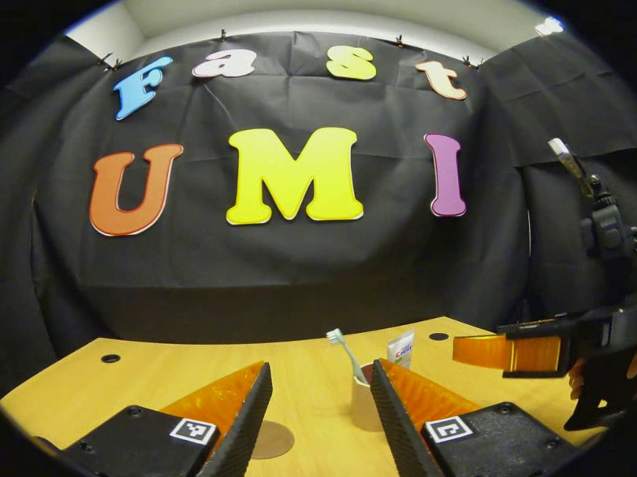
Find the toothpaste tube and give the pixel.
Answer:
[401, 349]

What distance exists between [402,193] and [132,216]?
2.459 feet

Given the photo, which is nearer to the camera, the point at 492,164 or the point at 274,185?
the point at 274,185

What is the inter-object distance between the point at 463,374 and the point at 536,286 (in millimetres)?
568

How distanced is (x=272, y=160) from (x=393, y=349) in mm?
587

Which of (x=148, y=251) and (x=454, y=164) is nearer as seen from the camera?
(x=148, y=251)

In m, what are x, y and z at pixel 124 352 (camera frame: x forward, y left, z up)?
(0.422, 0.484, -0.301)

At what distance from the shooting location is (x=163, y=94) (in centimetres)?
59.5

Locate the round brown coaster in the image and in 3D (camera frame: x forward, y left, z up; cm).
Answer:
[273,441], at (21.7, 6.1, -29.1)

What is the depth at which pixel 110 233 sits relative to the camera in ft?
1.64

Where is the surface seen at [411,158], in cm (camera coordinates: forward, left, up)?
(71.0, -28.3, 28.6)

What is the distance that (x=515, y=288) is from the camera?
0.70m

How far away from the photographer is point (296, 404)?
0.31m

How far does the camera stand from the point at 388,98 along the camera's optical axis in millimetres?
740

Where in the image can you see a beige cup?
(363, 404)

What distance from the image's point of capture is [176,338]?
20.81 inches

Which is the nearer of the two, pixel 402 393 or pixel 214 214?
pixel 402 393

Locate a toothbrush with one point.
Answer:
[344,351]

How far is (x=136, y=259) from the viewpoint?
515 millimetres

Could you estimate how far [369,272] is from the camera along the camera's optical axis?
66.5 cm

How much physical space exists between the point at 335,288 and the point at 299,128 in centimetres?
52.2
